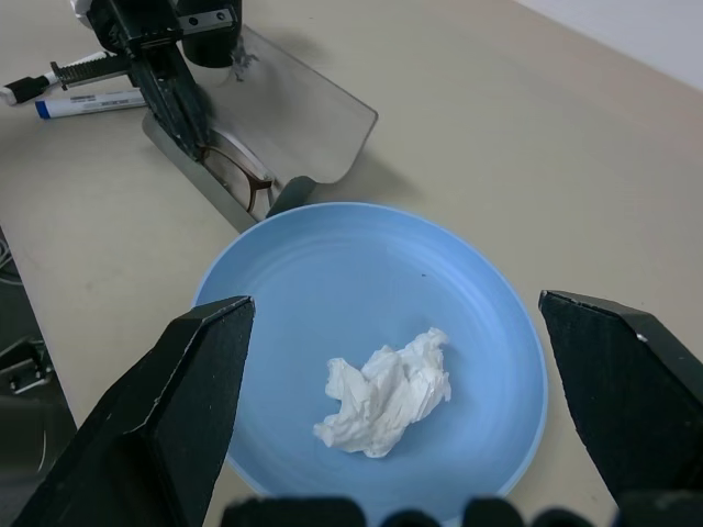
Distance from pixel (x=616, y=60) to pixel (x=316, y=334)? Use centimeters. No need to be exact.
62 cm

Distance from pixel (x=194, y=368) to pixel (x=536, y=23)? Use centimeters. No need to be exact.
77 cm

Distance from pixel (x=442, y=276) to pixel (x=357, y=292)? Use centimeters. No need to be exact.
6 cm

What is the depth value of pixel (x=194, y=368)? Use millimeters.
70 mm

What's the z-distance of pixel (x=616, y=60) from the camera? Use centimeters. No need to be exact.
60 cm

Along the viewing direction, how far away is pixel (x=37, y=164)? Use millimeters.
325 mm

